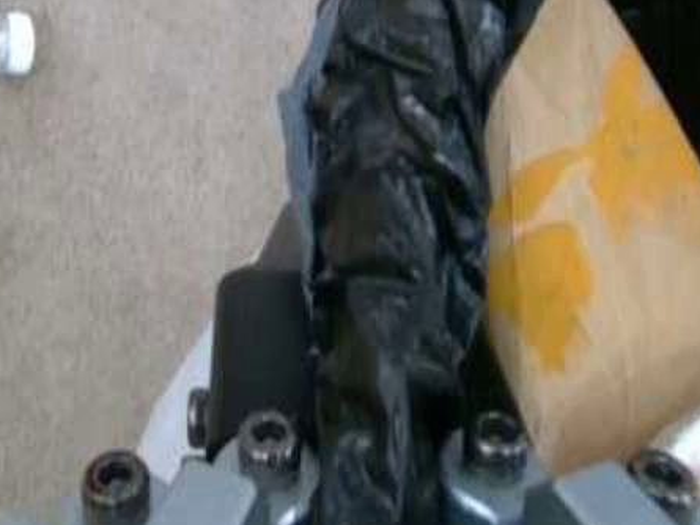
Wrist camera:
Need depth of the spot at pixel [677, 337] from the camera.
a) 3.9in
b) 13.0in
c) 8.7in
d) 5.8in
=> d)
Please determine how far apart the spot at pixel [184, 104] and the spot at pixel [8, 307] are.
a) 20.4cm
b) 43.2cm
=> a)
